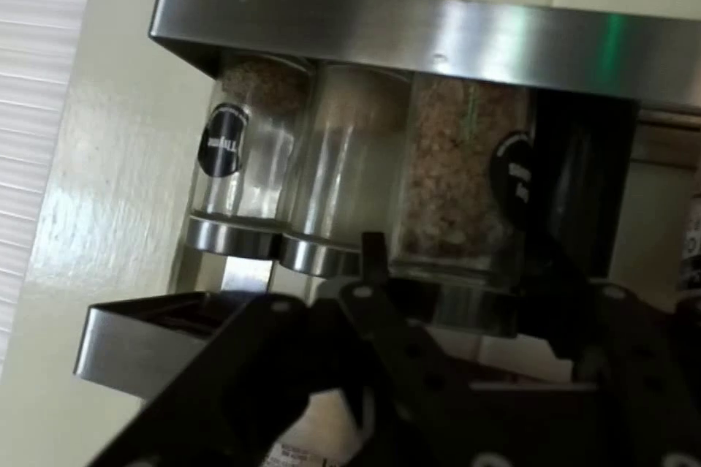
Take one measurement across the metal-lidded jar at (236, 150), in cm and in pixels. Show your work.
Actual span: about 4.0 cm
Opposite edges: (200, 142), (288, 163)
Span in pixels = sqrt((288 - 200)^2 + (163 - 142)^2) = 90 px
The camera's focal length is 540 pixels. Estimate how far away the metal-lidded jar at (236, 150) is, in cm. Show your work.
Distance = focal length * actual span / span in pixels = 540 * 4.0 / 90 = 24.0 cm
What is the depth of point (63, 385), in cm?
27.2
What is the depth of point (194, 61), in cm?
22.3
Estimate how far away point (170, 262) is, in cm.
26.2
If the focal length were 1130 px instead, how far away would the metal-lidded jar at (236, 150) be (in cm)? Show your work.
Distance = focal length * actual span / span in pixels = 1130 * 4.0 / 90 = 50.2 cm
